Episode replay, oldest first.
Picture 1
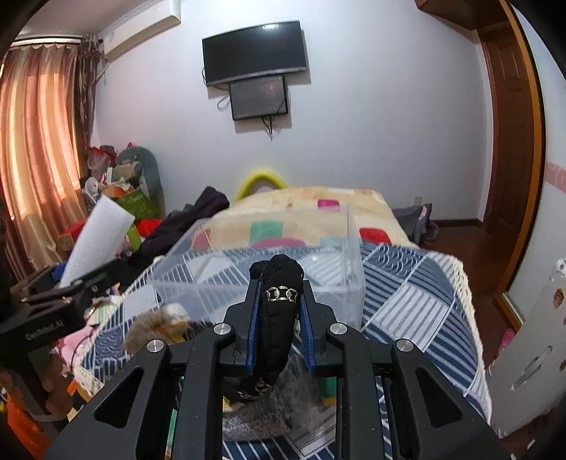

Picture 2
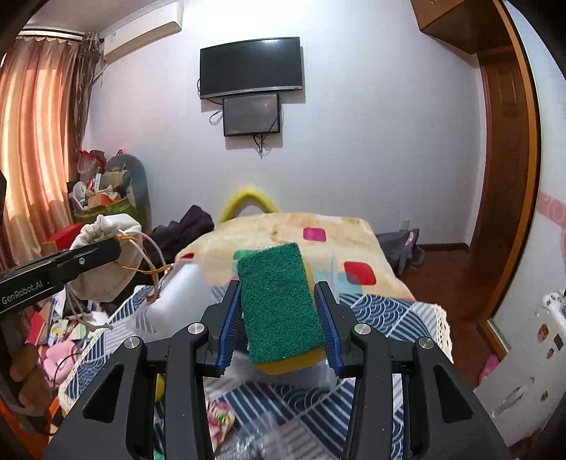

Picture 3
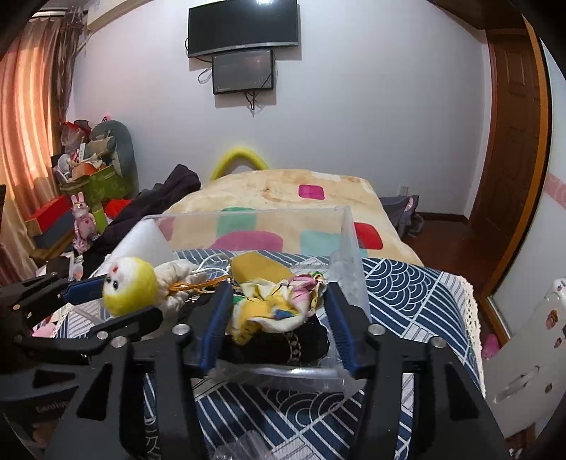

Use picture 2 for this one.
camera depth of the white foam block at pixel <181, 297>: 0.9 feet
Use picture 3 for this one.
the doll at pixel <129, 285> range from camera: 0.4 feet
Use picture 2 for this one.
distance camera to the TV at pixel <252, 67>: 3.8 feet
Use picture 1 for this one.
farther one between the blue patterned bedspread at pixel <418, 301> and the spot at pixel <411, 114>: the spot at pixel <411, 114>
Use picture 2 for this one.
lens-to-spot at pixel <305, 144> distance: 4.7 feet
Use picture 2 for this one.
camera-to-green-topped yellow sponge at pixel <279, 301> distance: 0.3 feet
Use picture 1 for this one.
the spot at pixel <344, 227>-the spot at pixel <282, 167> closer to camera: the spot at pixel <344, 227>
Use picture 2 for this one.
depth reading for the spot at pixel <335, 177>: 5.0 feet
